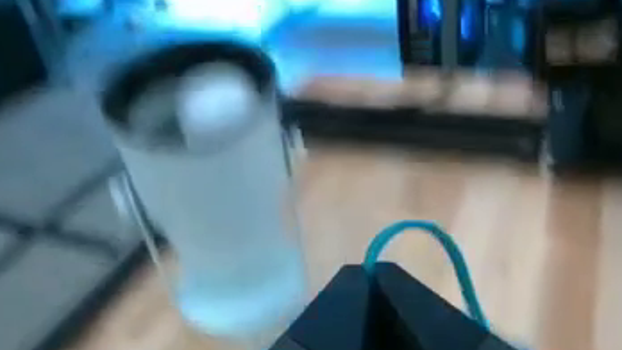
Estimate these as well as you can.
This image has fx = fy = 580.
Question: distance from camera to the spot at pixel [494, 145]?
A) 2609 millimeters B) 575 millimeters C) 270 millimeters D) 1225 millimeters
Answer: B)

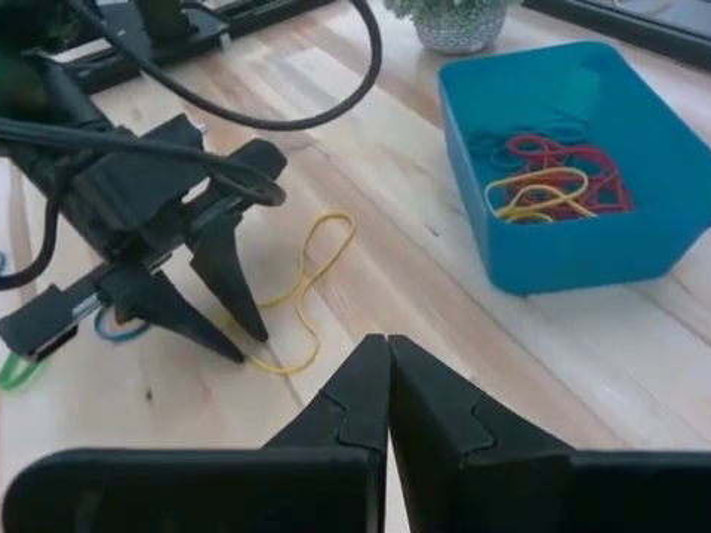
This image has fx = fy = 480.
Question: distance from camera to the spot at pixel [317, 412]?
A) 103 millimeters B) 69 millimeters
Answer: B)

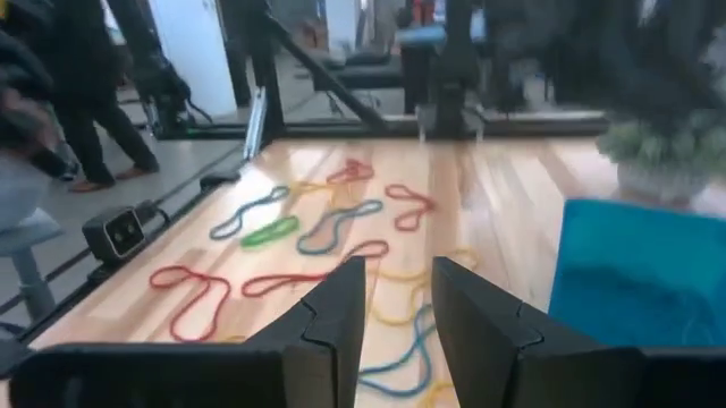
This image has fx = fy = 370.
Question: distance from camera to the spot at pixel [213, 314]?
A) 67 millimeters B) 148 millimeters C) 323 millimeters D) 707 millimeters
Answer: C)

